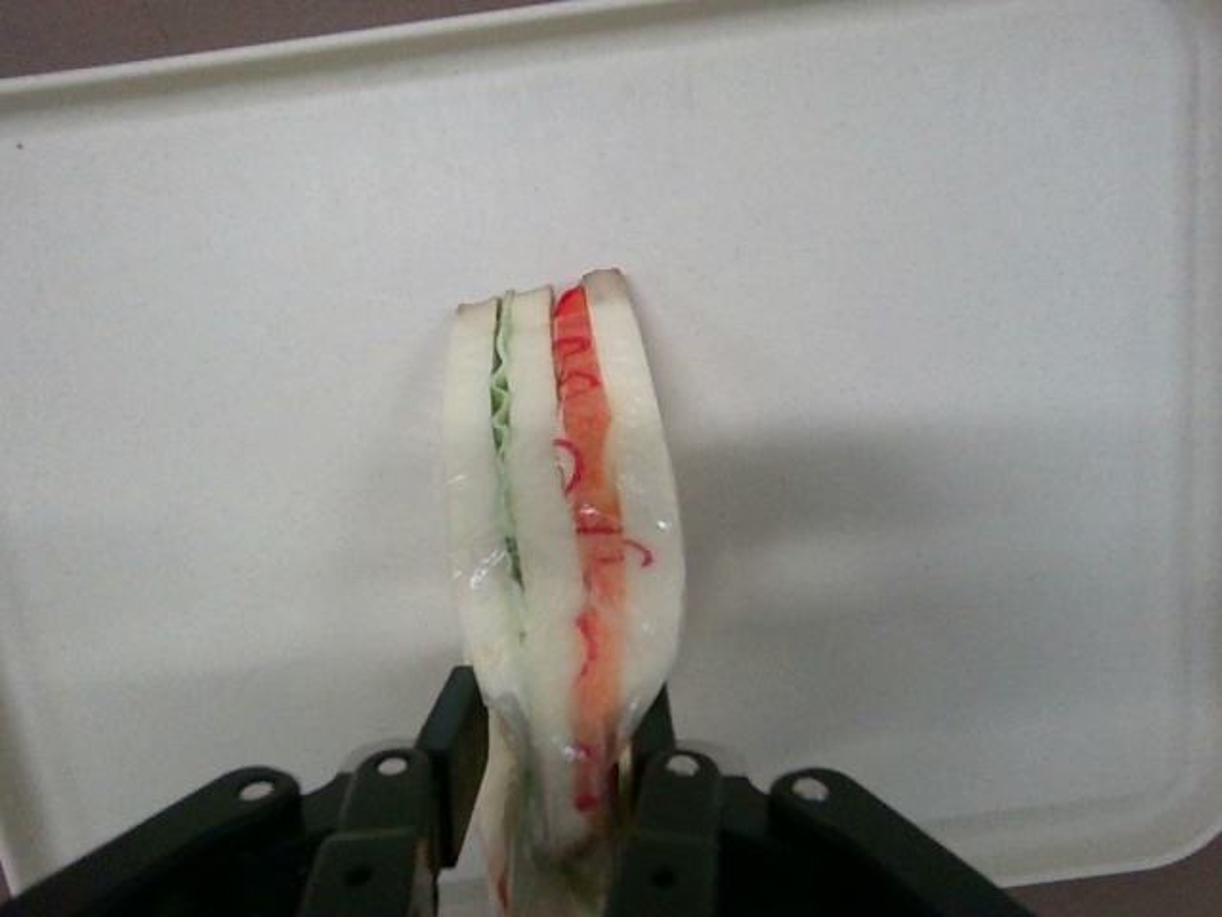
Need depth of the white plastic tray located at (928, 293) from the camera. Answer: As far as I can tell, the white plastic tray located at (928, 293) is 20.5 cm from the camera.
